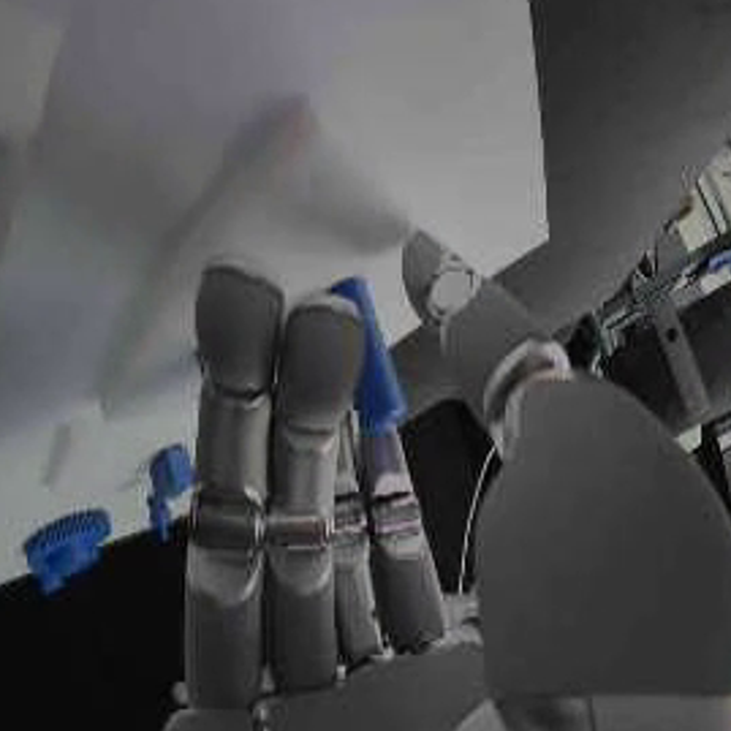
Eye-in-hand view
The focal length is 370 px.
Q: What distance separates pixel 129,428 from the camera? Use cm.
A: 14.2 cm
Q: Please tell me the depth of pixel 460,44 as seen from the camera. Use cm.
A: 6.9 cm
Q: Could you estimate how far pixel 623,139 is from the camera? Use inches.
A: 4.8 in
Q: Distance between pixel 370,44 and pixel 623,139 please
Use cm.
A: 12.5 cm
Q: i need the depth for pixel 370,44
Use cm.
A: 6.4 cm
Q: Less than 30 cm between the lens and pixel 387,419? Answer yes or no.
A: yes
